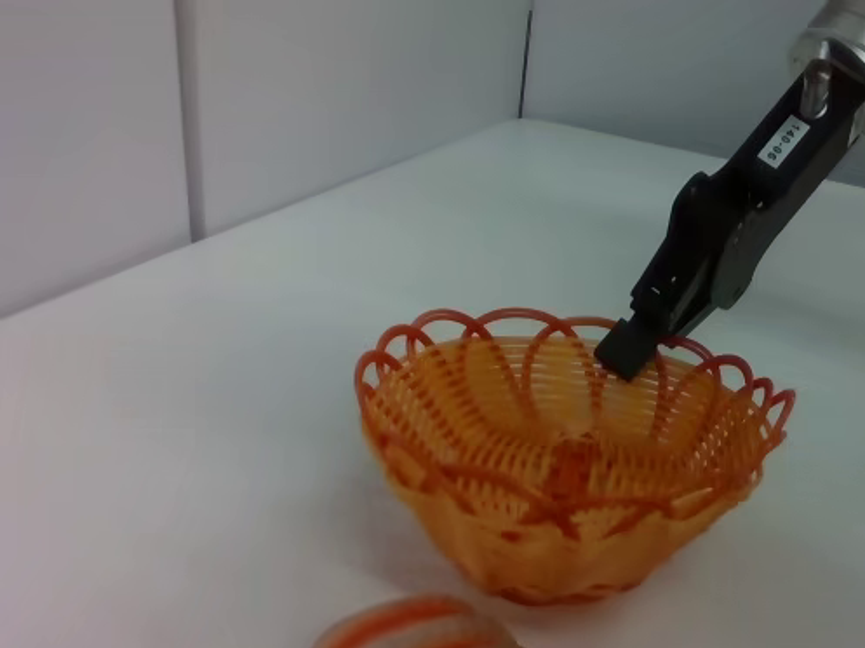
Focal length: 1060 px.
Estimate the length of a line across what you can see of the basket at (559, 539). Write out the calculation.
Actual span ≈ 12.2 cm
Edges: (358, 409), (734, 505)
Span in pixels = √((734 − 358)² + (505 − 409)²) = 388 px
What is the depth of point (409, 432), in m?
0.356
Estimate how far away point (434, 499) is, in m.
0.307
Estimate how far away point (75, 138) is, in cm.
48.8
